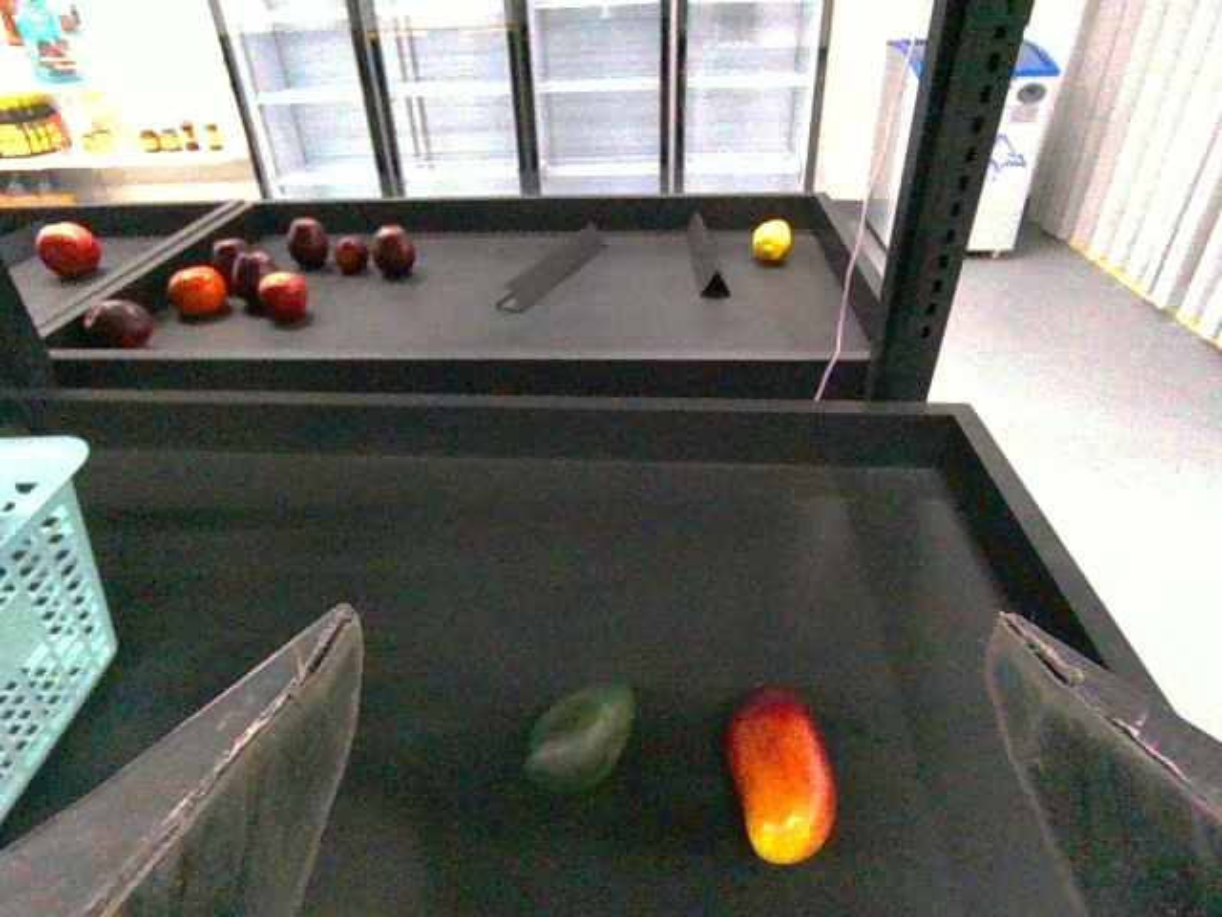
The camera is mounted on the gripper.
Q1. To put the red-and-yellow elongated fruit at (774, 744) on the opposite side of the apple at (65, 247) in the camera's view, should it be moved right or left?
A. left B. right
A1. A.

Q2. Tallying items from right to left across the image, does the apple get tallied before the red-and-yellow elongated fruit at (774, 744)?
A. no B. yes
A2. A.

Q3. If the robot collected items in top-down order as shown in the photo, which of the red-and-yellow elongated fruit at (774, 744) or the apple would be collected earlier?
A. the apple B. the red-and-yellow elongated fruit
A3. A.

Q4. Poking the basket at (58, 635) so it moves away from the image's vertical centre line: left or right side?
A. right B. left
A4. A.

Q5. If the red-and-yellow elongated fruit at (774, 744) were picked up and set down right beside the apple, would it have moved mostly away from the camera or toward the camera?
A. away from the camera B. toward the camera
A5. A.

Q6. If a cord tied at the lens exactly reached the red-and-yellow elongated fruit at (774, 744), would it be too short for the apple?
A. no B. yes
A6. B.

